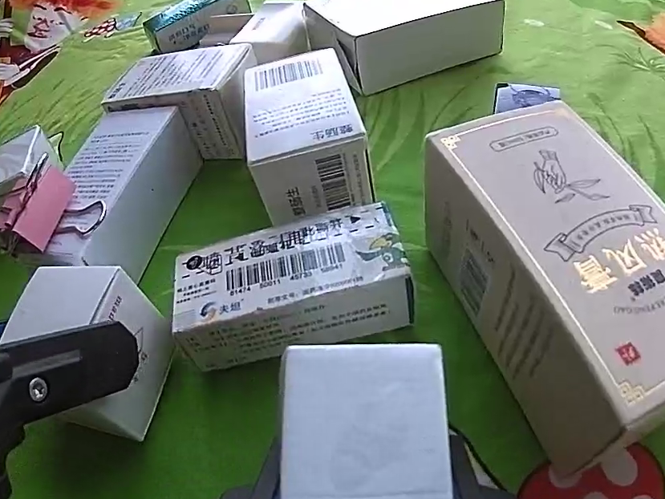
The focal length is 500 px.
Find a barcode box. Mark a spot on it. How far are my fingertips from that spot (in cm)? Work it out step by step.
Where the fingertips would meet: pixel (373, 453), depth ≈ 12.9 cm
Barcode box: pixel (306, 135), depth ≈ 15.2 cm
Ahead = object depth − fingertip depth = 15.2 − 12.9 = 2.3 cm
Right of the fingertips ≈ -2.2 cm
Down from the fingertips ≈ -9.6 cm
Total distance = √(ahead² + right² + down²) = √(2.3² + (-2.2)² + (-9.6)²) = 10.1 cm
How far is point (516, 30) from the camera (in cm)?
25.7
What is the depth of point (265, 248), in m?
0.151
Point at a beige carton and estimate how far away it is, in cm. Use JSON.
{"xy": [595, 302], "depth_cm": 10.1}
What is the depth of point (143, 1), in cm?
36.6
